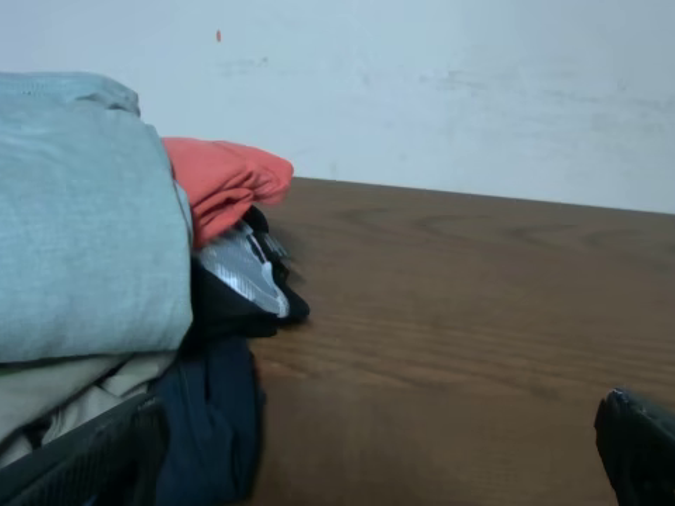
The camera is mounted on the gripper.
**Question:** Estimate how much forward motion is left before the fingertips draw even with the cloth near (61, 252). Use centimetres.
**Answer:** 11.5

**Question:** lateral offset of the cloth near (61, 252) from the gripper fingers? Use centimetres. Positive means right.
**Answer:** -14.7

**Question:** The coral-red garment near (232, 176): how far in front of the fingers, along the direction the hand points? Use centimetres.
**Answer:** 24.0

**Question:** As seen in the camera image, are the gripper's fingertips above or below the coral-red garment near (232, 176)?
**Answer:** below

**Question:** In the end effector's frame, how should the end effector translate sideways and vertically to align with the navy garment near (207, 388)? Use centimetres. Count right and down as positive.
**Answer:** (-10.0, 11.1)

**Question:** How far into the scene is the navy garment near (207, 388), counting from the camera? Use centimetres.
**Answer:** 25.9

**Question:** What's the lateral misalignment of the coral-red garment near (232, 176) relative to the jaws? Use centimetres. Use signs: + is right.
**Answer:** -10.6

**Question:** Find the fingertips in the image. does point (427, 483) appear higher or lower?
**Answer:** lower

